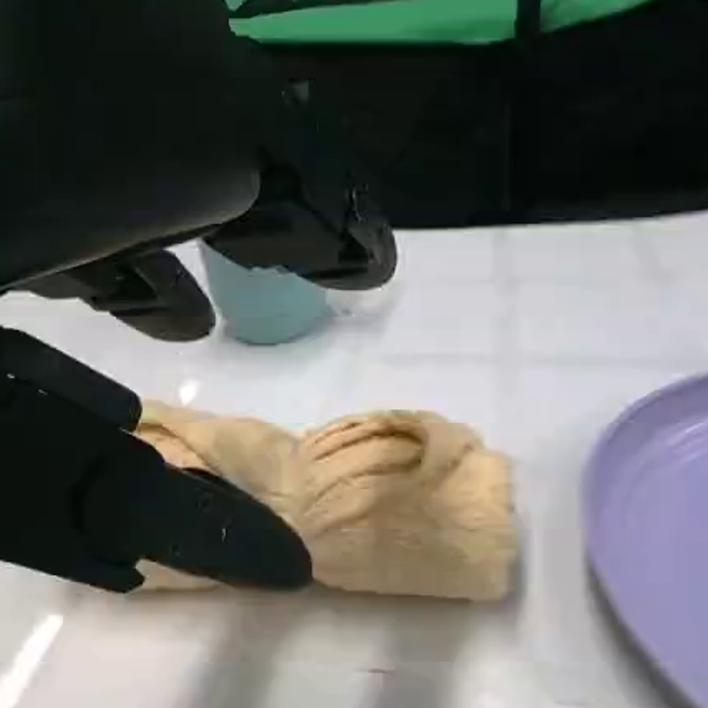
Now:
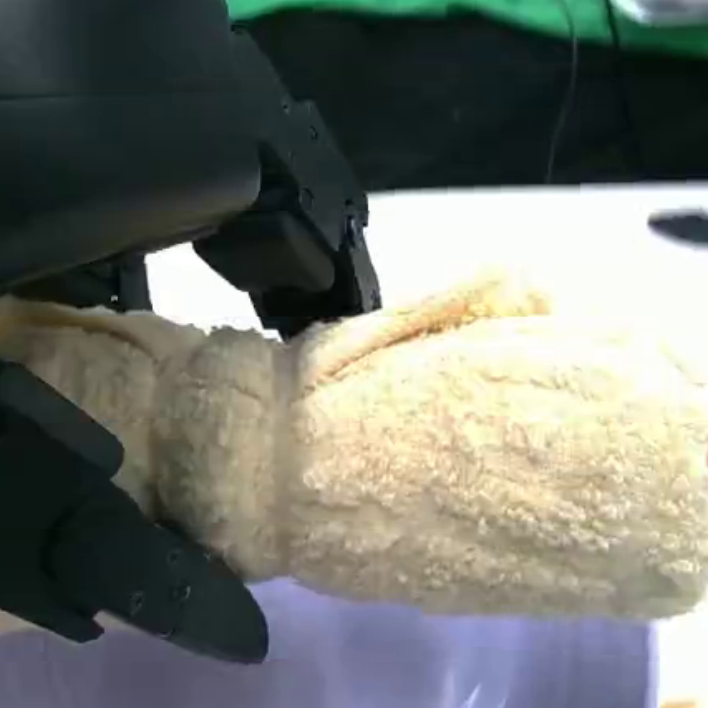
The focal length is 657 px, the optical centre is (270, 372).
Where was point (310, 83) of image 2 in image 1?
[688, 73]
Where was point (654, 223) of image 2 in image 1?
out of view
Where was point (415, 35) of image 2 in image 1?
out of view
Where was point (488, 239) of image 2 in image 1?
out of view
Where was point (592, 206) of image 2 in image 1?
out of view
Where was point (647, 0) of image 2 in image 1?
out of view
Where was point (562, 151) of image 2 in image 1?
out of view
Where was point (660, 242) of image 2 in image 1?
out of view
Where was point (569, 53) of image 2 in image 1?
out of view
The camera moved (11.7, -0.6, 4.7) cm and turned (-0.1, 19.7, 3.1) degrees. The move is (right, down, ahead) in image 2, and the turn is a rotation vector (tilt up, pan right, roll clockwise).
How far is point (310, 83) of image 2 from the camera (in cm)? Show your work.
Match in image 1: (688, 73)
Lens distortion: too large to triangulate
Estimated depth ≈ 70.2 cm
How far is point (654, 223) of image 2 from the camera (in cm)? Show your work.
Match in image 1: out of view, so can't triangulate
Estimated depth ≈ 44.2 cm
